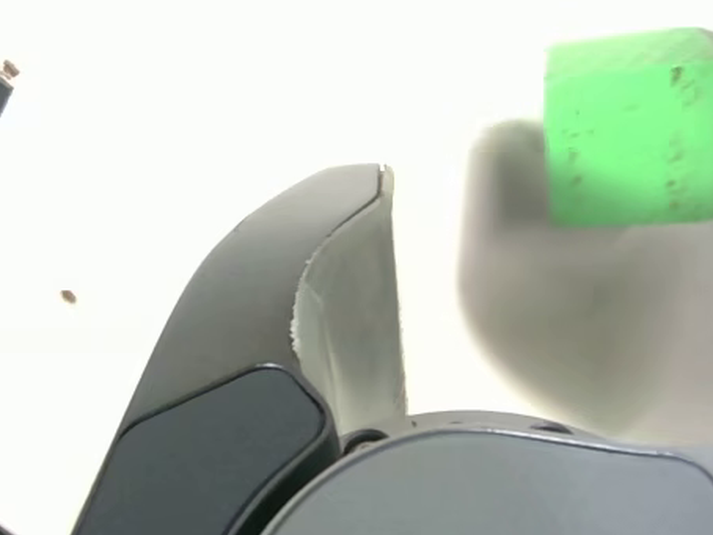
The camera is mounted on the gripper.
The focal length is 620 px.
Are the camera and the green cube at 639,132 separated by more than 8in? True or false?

false

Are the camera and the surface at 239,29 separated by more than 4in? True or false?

true

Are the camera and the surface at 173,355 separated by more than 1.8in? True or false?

true

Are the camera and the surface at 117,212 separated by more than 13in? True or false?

false

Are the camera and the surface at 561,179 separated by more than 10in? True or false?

false

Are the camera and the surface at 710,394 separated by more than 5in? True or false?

true

